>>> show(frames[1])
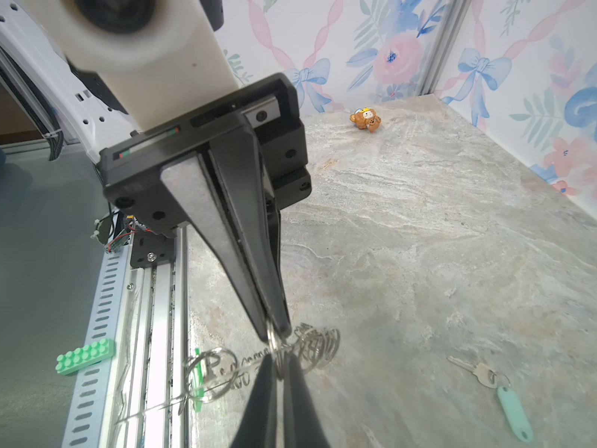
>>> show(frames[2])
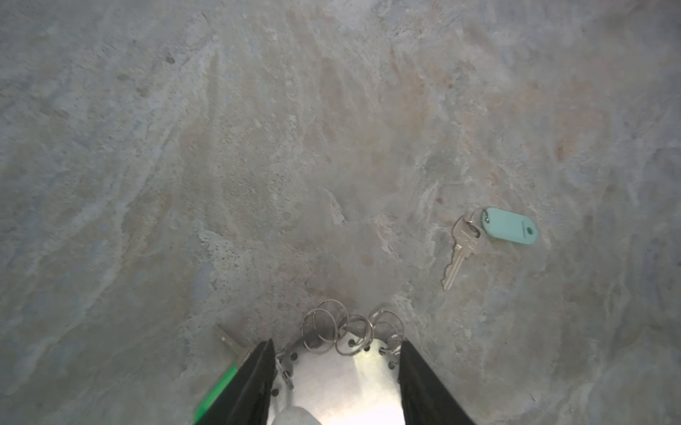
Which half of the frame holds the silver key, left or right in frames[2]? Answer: right
